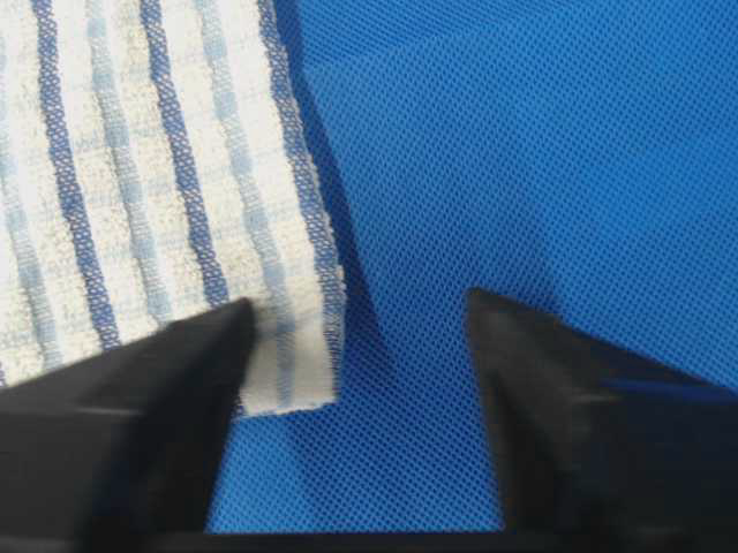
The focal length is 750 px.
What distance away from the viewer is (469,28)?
0.577ft

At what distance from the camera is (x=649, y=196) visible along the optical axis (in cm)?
16.9

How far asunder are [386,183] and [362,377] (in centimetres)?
4.5

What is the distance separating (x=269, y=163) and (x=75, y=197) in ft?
0.15

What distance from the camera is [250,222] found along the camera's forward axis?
0.17m

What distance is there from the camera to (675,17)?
17.1 centimetres

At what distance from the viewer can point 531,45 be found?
17.5 cm

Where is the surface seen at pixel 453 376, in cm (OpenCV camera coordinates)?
(2.0, 2.0, 16.9)

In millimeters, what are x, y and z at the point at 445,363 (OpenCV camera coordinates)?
(18, 17, 169)

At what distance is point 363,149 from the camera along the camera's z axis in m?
0.18

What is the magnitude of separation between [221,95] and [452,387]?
0.09m

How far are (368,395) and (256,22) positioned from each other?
0.09 m

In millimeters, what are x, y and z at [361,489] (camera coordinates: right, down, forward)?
(-1, 46, 169)

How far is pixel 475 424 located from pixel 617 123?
0.08 meters

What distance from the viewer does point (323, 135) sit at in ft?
0.58

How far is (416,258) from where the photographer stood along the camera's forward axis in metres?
0.17

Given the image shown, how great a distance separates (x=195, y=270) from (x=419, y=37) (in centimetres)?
7.5

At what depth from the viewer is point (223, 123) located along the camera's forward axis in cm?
17.1
